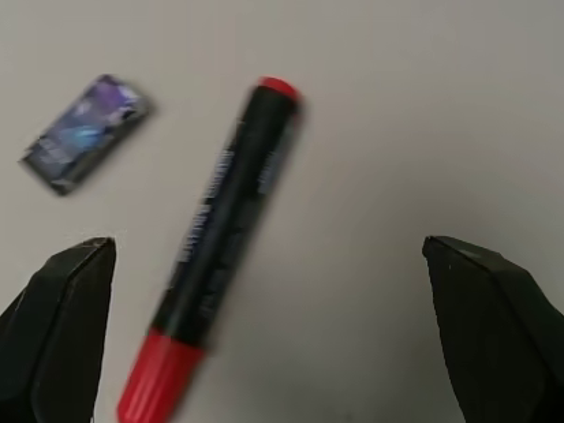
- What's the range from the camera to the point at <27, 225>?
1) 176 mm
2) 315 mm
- 1) 176 mm
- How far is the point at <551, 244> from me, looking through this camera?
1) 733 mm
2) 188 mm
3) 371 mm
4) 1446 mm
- 2) 188 mm
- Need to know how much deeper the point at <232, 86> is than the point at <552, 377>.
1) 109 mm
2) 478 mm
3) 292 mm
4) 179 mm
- 1) 109 mm
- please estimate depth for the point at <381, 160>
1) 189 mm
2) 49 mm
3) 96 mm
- 1) 189 mm
